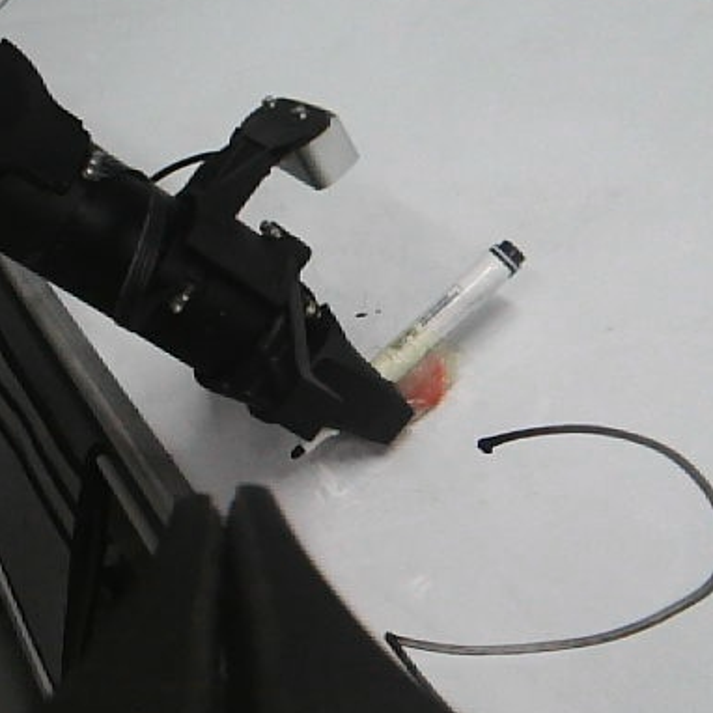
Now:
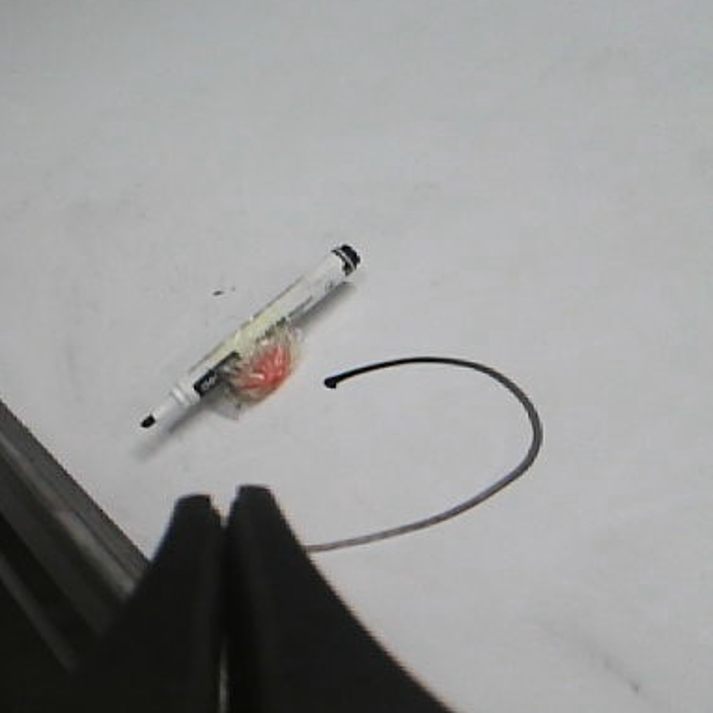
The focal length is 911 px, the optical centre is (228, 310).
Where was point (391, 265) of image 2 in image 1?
[559, 296]
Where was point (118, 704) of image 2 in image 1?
on the gripper
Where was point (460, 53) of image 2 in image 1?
[656, 6]
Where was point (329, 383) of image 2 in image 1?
[484, 445]
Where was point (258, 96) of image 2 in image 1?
[409, 58]
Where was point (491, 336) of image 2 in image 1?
[679, 408]
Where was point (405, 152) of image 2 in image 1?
[582, 144]
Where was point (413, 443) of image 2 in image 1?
[578, 535]
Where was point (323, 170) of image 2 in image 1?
[482, 163]
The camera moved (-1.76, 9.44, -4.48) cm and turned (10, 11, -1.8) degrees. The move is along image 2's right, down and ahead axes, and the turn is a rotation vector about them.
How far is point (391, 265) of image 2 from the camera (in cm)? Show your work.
In image 1: (559, 296)
Lens distortion: small
With the camera's turn undone = (559, 296) rotated by (-10, -11, 1.8) degrees = (372, 461)
Disparity in y = 461 − 265 = 196 px
Pixels from centre = 461 − 310 = 151 px
Depth = (focal length × move down − pixels from centre × move ahead) / disparity = (911 × 9.44 − 151 × (-4.48)) / 196 = (8599.84 − (-676.48)) / 196 = 9276.32 / 196 = 47.3 cm
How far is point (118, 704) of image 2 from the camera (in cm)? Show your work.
In image 1: it moves with the camera, so can't triangulate
Estimated depth ≈ 7.0 cm
